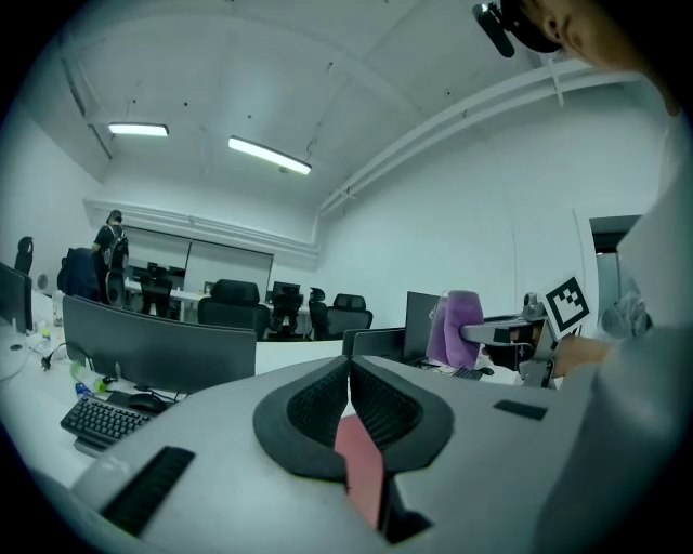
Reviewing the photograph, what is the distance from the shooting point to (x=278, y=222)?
3118 millimetres

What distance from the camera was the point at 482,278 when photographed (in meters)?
1.09

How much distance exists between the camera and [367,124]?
1792 mm

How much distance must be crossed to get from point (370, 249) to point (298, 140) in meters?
2.10

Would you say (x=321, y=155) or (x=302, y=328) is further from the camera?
(x=302, y=328)

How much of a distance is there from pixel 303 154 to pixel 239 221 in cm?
170.2

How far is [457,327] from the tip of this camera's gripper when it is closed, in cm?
20.3

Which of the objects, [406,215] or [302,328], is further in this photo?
[302,328]

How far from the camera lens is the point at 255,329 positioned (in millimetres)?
1064

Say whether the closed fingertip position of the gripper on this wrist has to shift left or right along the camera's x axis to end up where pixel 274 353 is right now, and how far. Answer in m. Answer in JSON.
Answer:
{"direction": "left", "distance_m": 0.453}

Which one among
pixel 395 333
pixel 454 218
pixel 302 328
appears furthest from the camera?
pixel 302 328

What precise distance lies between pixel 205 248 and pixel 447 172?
163.46 inches

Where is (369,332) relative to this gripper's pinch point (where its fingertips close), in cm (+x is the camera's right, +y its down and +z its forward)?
(9.4, 20.6, 61.7)

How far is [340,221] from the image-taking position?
3280mm

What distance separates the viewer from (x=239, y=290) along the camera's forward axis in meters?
1.06

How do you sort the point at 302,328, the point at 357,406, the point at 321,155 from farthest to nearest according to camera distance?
the point at 302,328 > the point at 321,155 > the point at 357,406

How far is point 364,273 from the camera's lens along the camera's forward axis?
2379 mm

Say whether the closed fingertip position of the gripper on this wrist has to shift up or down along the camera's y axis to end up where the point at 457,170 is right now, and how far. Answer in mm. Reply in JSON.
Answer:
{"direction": "up", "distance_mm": 1157}

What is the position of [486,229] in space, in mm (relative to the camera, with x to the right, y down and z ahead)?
(1155, -389, 1094)

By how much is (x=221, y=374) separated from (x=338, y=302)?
4.453 ft

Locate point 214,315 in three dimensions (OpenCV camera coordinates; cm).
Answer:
(-92.6, 27.2, 94.8)

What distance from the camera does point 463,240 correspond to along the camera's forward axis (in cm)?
126.5

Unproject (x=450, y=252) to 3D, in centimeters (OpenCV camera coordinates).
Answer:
(95.9, -22.3, 136.6)

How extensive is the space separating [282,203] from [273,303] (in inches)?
81.64

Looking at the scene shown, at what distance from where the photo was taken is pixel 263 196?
9.629 feet

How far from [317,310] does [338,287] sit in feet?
3.11

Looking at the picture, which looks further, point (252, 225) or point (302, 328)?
point (302, 328)
